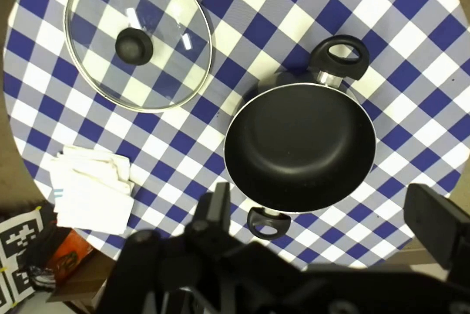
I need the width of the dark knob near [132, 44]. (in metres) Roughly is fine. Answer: 0.05m
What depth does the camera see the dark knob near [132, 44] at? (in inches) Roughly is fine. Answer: 19in
